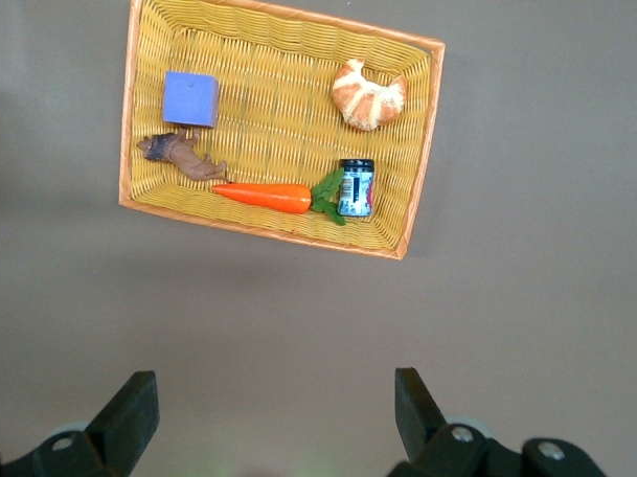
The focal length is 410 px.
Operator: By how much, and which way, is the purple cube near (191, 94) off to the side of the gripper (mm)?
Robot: Left 129 mm
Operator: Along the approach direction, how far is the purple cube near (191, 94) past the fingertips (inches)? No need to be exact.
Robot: ~15 in
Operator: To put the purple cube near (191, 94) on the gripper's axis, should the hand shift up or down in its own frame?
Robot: Up
